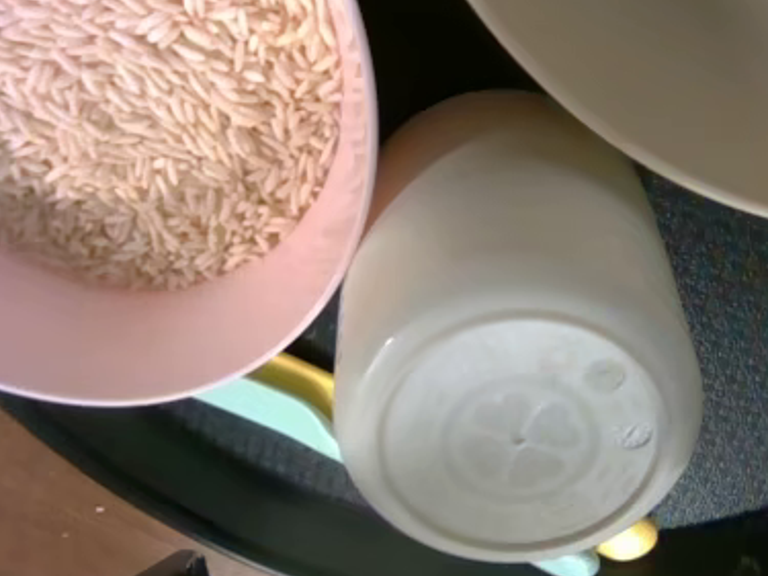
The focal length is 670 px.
For this image, determine the depth of the round white plastic cup seen at (519,386). In cm, please. Use a full sentence. The camera is 9.8 cm from the round white plastic cup seen at (519,386).
Does the round white plastic cup seen at (519,386) measure wider than 2.4 cm across? Return a boolean. True
